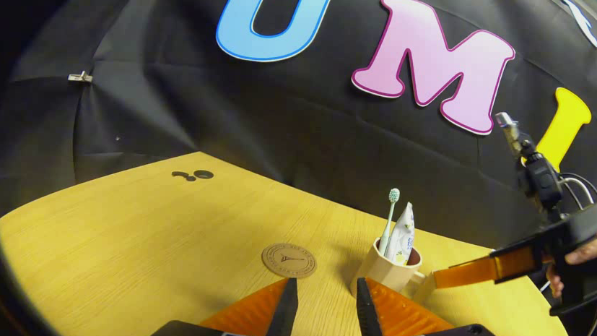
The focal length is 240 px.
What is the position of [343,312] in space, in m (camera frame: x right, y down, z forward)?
(0.058, 0.240, 0.272)

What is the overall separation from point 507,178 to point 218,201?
72.9cm

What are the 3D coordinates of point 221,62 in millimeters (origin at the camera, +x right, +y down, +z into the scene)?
(-212, -315, 533)

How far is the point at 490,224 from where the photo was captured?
0.49 metres

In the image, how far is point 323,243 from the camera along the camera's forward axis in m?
0.43

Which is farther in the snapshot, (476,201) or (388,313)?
(476,201)

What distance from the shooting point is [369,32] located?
0.41 meters

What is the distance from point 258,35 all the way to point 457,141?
55.9 cm

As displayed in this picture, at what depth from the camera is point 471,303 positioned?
11.13 inches

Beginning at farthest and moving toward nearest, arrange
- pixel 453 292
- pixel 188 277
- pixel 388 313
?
1. pixel 453 292
2. pixel 188 277
3. pixel 388 313

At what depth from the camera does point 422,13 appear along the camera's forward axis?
14.13 inches

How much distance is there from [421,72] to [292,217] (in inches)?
18.36

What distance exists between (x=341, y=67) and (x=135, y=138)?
2.182 ft

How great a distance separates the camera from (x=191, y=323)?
18.7cm

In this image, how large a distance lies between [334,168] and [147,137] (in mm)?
600

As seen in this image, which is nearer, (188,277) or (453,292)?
(188,277)

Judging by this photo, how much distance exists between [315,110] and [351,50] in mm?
177

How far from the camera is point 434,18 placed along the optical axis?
355mm

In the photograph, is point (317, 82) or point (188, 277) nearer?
point (188, 277)

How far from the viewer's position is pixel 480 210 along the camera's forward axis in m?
0.48

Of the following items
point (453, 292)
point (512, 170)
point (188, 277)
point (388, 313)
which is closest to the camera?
point (388, 313)

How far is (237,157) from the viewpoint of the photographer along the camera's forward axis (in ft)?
2.20

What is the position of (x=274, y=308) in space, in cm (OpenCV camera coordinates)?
(-1.6, 8.6, 10.3)
